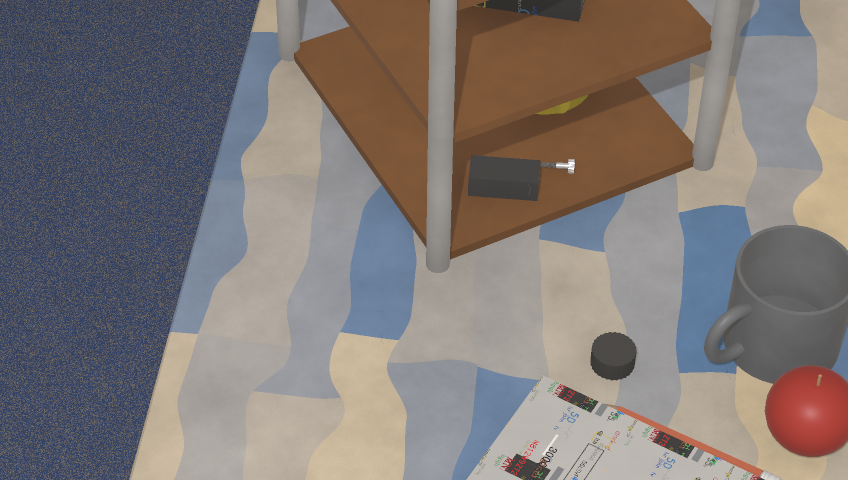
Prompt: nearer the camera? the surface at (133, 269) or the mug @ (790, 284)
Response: The mug @ (790, 284).

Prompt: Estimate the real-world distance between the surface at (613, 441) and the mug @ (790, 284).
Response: 0.22 metres.

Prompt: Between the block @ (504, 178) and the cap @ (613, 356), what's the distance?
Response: 0.19 metres.

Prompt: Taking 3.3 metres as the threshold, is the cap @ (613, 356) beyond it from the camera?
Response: No.

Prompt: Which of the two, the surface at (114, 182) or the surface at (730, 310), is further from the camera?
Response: The surface at (114, 182).

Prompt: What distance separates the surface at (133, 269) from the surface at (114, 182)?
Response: 0.16 metres.

